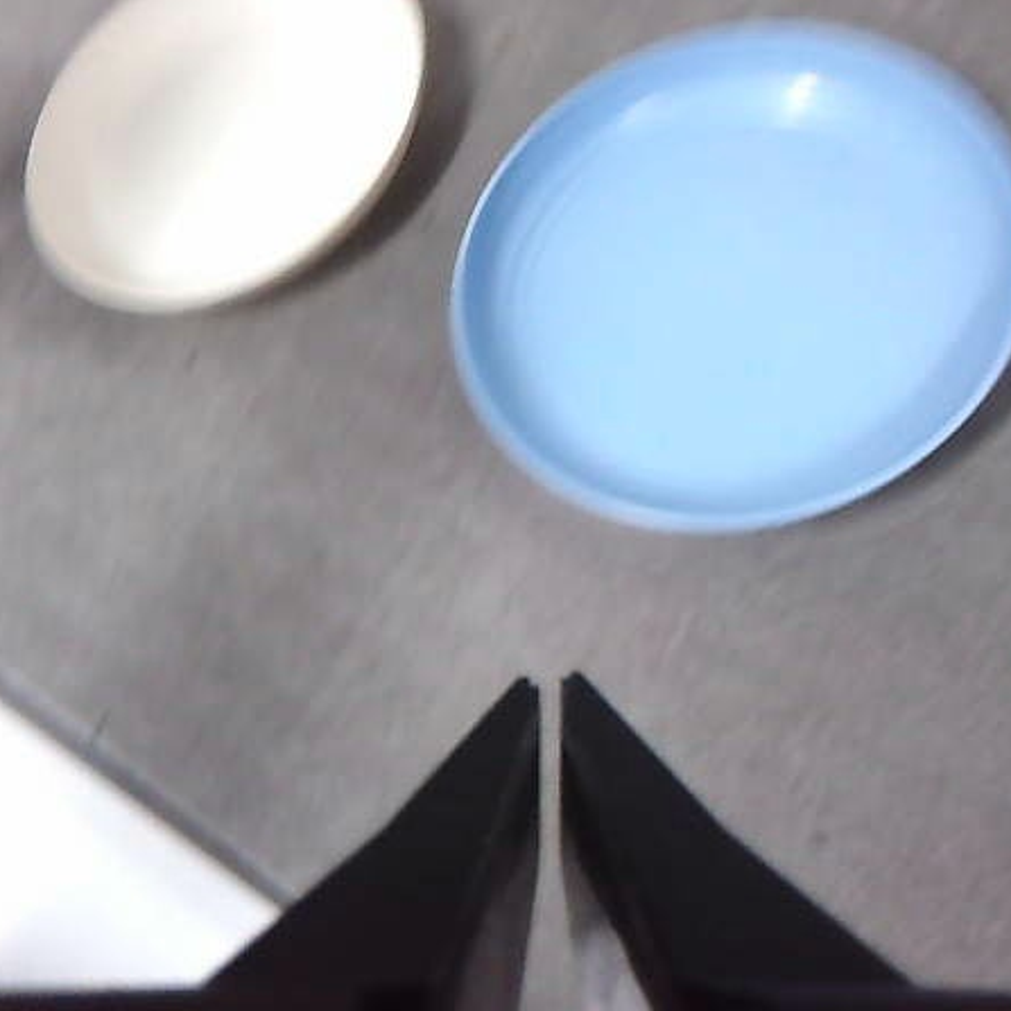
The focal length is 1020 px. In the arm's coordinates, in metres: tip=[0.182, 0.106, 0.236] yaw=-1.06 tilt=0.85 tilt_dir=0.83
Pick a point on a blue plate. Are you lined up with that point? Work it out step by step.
Blue plate: pixel (752, 270)
Where the gripper would land if lowered straight down: (780, 844)
Gap right in the image: about 0.008 m (measured parallel to the ground, though from here the point appears left of the landing spot)
Gap up in the image: about 0.197 m
Image right, in the arm's axes = (cos(yaw), sin(yaw)) = (cos(-1.06), sin(-1.06)) = (0.489, -0.872)
Image up, in the arm's axes = (-sin(yaw), cos(yaw)) = (0.872, 0.489)
Move = gap right * image right + gap up * image up = 0.008 * (0.489, -0.872) + 0.197 * (0.872, 0.489) = (0.176, 0.089) m
Goal = tip + move = (0.182, 0.106) + (0.176, 0.089) = (0.358, 0.195) m
Distance to move = sqrt(0.176^2 + 0.089^2) = 0.197 m
Lined up (within 0.02 m)? 0.197 >= 0.02, so no
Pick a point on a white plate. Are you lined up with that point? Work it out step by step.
White plate: pixel (227, 116)
Where the gripper would land if lowered straight down: (780, 844)
Gap right in the image: about -0.225 m
Gap up in the image: about 0.322 m
Image right, in the arm's axes = (cos(yaw), sin(yaw)) = (cos(-1.06), sin(-1.06)) = (0.489, -0.872)
Image up, in the arm's axes = (-sin(yaw), cos(yaw)) = (0.872, 0.489)
Move = gap right * image right + gap up * image up = -0.225 * (0.489, -0.872) + 0.322 * (0.872, 0.489) = (0.171, 0.354) m
Goal = tip + move = (0.182, 0.106) + (0.171, 0.354) = (0.353, 0.460) m
Distance to move = sqrt(0.171^2 + 0.354^2) = 0.393 m
Lined up (within 0.02 m)? 0.393 >= 0.02, so no
